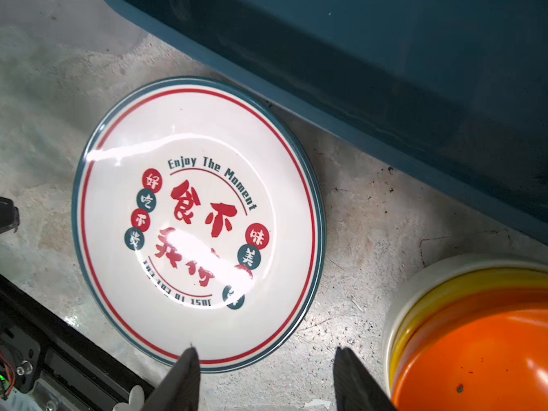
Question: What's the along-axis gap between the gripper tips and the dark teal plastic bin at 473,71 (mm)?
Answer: 130 mm.

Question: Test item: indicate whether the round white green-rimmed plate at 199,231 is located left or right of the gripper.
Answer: Left.

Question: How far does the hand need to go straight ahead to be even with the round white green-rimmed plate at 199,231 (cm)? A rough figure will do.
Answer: 13 cm.

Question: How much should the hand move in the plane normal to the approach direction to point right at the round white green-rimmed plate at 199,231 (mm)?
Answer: Left by 51 mm; down by 29 mm.

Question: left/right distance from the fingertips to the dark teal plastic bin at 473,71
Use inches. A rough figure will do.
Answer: Right by 5 in.

